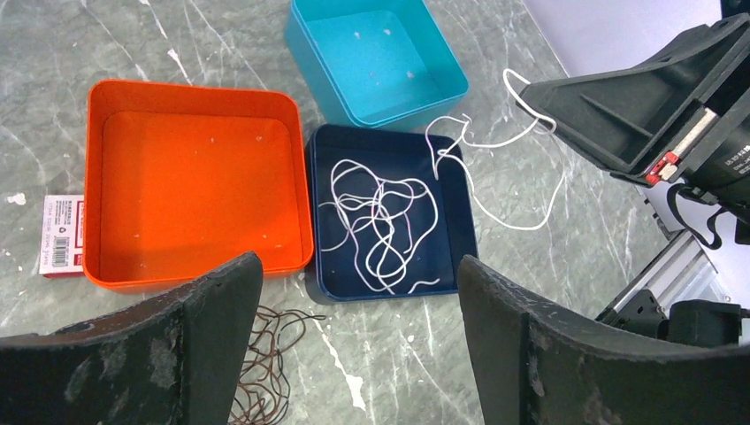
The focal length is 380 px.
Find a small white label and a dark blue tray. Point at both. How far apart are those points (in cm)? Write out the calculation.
Small white label: at (61, 256), depth: about 31.8 cm
Dark blue tray: at (394, 152), depth: about 48.4 cm
Difference across the image: about 31.2 cm
Depth difference = 48.4 - 31.8 = 16.6 cm
Straight-line distance = sqrt(difference across the image^2 + depth difference^2) = sqrt(31.2^2 + 16.6^2) = 35.3 cm
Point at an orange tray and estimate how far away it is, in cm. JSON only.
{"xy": [196, 192], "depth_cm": 38.7}
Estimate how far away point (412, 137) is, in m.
0.45
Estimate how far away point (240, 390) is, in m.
0.35
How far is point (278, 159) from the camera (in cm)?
42.9
